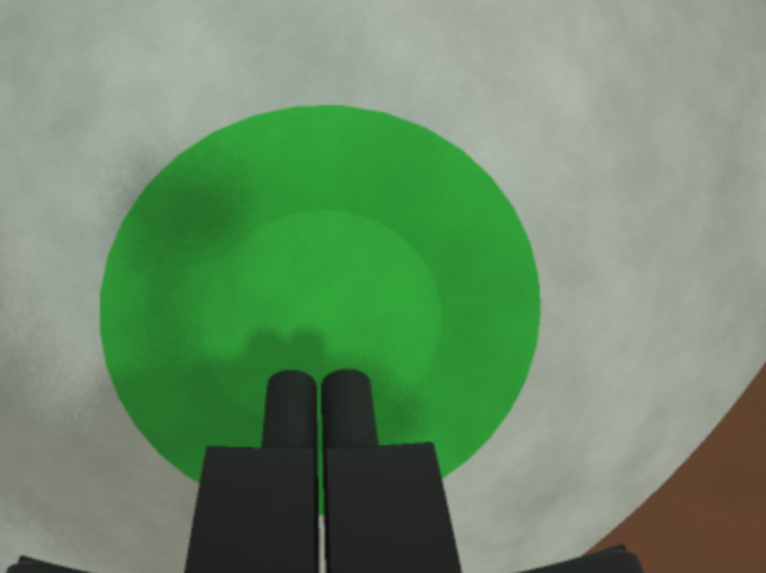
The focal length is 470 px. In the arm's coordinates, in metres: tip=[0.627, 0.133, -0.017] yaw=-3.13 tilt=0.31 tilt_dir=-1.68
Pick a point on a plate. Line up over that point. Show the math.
Plate: pixel (319, 284)
Where the gripper would land: (313, 328)
Error right in the image ≈ 0.002 m
Error up in the image ≈ 0.016 m
Image right, in the arm's axes = (cos(yaw), sin(yaw)) = (cos(-3.13), sin(-3.13)) = (-1.000, -0.012)
Image up, in the arm's axes = (-sin(yaw), cos(yaw)) = (0.012, -1.000)
Move = error right × image right + error up × image up = 0.002 × (-1.000, -0.012) + 0.016 × (0.012, -1.000) = (-0.002, -0.016) m
Goal = tip + move = (0.627, 0.133) + (-0.002, -0.016) = (0.625, 0.117) m
Distance to move = √((-0.002)² + (-0.016)²) = 0.016 m
Lined up already (within 0.02 m)? 0.016 < 0.02, so yes
